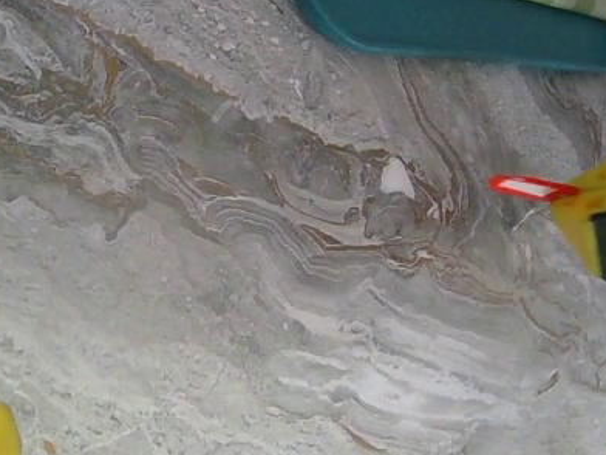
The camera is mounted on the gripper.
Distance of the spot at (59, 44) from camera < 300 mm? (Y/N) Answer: Y
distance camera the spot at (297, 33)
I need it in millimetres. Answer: around 249 mm
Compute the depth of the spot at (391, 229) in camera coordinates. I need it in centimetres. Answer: around 26.8 cm
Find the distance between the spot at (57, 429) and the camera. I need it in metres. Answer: around 0.175 m
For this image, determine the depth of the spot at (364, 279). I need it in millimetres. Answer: around 255 mm
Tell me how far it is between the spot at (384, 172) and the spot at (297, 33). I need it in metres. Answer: around 0.071 m
